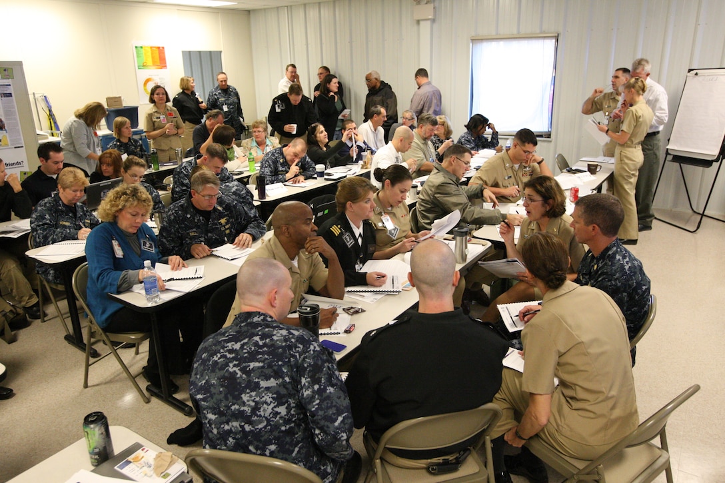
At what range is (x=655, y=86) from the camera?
6.50 meters

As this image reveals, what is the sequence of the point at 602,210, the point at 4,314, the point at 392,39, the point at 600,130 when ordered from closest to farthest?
the point at 602,210
the point at 4,314
the point at 600,130
the point at 392,39

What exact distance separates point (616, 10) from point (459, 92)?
253 centimetres

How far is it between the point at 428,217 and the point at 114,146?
405 cm

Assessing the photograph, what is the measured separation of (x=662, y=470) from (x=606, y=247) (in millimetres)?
1129

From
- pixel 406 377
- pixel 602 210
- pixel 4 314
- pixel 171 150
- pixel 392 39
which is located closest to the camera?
pixel 406 377

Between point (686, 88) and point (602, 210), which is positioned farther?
point (686, 88)

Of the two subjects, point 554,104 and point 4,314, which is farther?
point 554,104

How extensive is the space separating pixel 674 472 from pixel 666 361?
1.18 m

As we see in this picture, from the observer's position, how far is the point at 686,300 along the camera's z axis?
4.64m

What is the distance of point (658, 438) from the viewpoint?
3.05m

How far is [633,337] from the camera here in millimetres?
2682

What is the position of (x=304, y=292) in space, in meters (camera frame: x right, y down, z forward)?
(-0.34, 0.30, 3.08)

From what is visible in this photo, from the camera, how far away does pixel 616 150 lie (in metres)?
6.06

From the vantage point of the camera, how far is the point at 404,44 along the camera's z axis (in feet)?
29.8

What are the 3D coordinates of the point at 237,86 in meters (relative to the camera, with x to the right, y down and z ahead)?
(-2.59, -3.21, 10.80)

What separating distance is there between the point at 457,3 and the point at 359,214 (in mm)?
6340

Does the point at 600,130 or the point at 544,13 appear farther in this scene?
the point at 544,13

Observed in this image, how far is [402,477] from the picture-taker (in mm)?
2037

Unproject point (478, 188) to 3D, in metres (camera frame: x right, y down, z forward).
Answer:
(1.07, -0.49, 4.80)

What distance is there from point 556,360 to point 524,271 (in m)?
1.07

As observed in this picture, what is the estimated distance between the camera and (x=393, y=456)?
2053mm

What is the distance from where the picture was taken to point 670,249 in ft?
19.1
